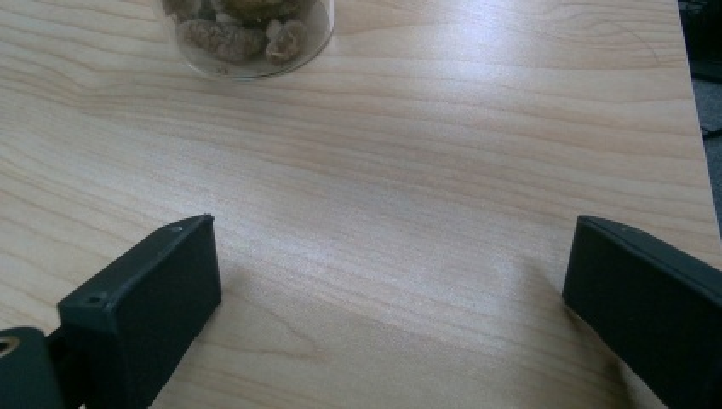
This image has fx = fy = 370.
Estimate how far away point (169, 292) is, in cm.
6.6
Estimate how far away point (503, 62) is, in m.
0.139
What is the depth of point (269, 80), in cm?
13.3
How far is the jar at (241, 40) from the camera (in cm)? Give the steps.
True span ~ 5.4 cm
Opposite edges: (172, 40), (327, 40)
Apparent span = 327 - 172 = 155 px
Depth = focal length * true span / apparent span = 370 * 5.4 / 155 = 12.9 cm
